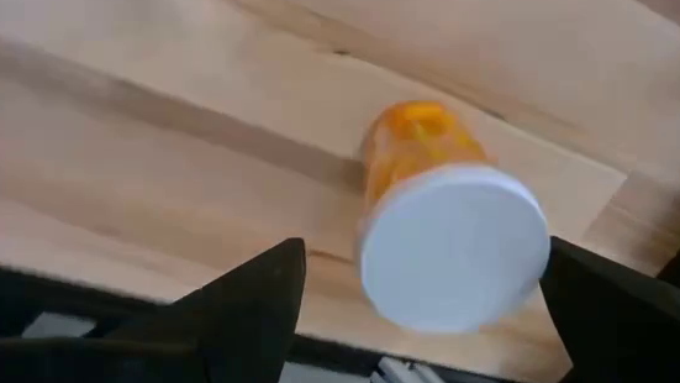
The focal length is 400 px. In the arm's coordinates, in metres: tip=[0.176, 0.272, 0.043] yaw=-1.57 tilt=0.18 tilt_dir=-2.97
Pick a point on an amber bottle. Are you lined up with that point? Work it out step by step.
Amber bottle: pixel (448, 234)
Where the gripper would land: (427, 251)
Gap right in the picture ≈ 0.002 m
Gap up in the picture ≈ 0.018 m
Picture right, in the arm's axes = (cos(yaw), sin(yaw)) = (cos(-1.57), sin(-1.57)) = (0.001, -1.000)
Picture up, in the arm's axes = (-sin(yaw), cos(yaw)) = (1.000, 0.001)
Move = gap right × picture right + gap up × picture up = 0.002 × (0.001, -1.000) + 0.018 × (1.000, 0.001) = (0.018, -0.002) m
Goal = tip + move = (0.176, 0.272) + (0.018, -0.002) = (0.194, 0.270) m
Length of the move = √(0.018² + (-0.002)²) = 0.018 m
Lined up (within 0.02 m)? 0.018 < 0.02, so yes
